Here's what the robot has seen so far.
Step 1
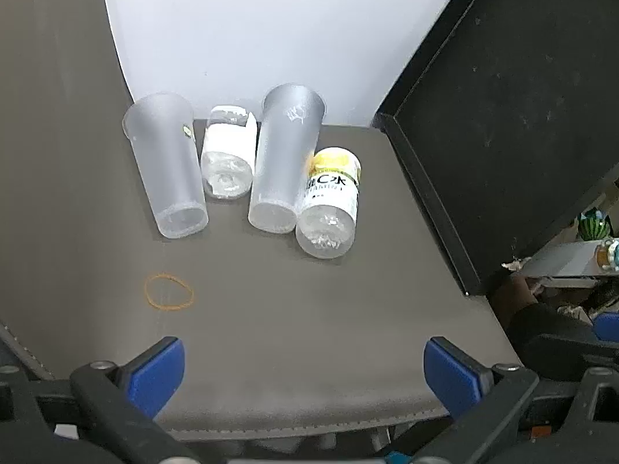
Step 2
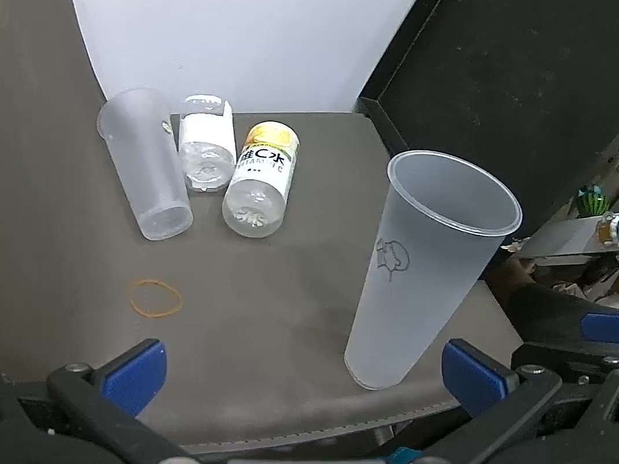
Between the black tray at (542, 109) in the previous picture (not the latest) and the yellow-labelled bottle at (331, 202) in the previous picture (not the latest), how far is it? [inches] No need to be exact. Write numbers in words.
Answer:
Eleven inches.
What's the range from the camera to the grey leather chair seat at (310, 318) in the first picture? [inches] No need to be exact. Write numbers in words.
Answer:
Sixteen inches.
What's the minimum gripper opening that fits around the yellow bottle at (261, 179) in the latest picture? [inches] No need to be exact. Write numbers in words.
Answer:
Two inches.
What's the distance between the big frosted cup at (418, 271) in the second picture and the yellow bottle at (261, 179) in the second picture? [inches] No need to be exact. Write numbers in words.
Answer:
Eight inches.
